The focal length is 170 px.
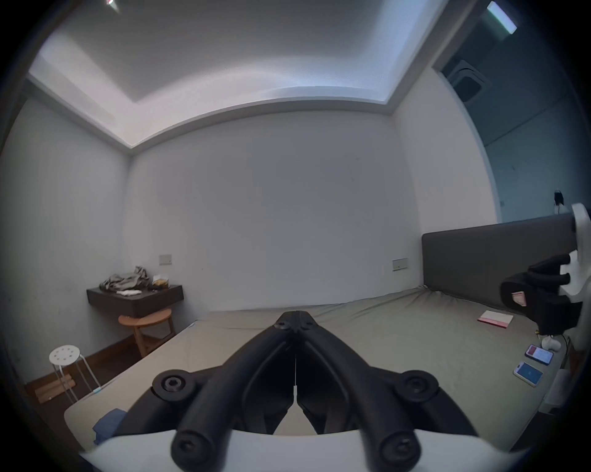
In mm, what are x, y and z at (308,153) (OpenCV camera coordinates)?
(111, -747, 1452)

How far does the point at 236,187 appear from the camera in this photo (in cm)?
143.8

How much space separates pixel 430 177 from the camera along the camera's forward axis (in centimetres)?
117.5

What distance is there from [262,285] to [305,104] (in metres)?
1.73

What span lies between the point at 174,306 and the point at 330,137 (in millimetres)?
2242

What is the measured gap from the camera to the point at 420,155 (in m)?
1.24

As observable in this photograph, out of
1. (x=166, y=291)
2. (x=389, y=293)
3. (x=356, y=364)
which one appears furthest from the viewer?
(x=389, y=293)

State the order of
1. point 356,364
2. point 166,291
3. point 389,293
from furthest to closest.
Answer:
point 389,293
point 166,291
point 356,364

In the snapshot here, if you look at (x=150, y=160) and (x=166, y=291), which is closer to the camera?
(x=166, y=291)

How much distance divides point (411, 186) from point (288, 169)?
1.20 metres

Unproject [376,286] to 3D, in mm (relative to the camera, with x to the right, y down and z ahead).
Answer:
(697, 431, 1380)

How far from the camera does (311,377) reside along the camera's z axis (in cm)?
7.3

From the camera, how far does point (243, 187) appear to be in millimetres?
1438

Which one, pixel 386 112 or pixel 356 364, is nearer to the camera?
pixel 356 364

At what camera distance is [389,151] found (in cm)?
145.6

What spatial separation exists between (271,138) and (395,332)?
5.813 ft

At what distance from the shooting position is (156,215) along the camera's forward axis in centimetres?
142.4

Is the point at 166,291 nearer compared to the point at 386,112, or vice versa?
the point at 166,291

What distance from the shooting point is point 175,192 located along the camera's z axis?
1.44 metres

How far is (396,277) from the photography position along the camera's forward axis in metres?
1.38

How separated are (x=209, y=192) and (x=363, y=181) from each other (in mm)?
1389

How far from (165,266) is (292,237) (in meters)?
1.28

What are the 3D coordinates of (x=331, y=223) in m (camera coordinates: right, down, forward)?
(0.294, -0.106, 1.416)
